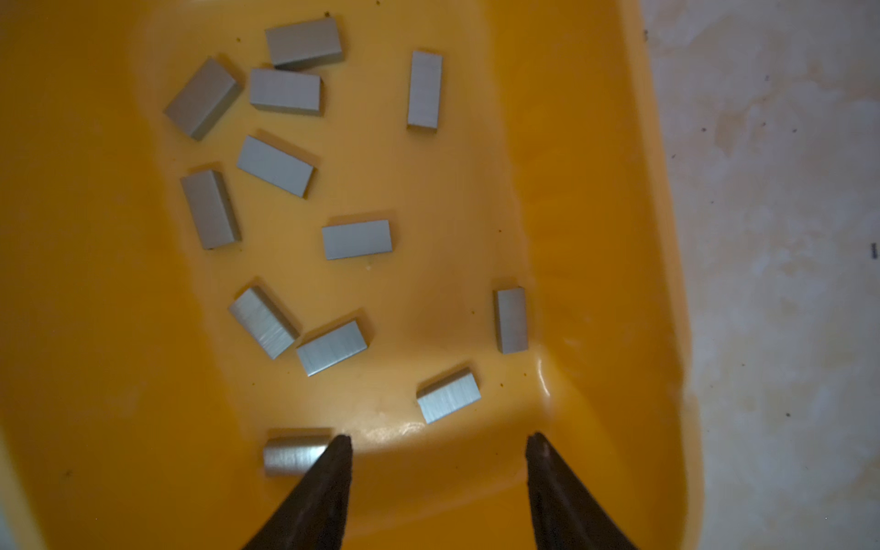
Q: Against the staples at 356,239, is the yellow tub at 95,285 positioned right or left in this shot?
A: Left
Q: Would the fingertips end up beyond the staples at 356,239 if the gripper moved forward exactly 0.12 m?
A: Yes
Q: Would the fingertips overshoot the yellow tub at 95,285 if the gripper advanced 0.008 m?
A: No
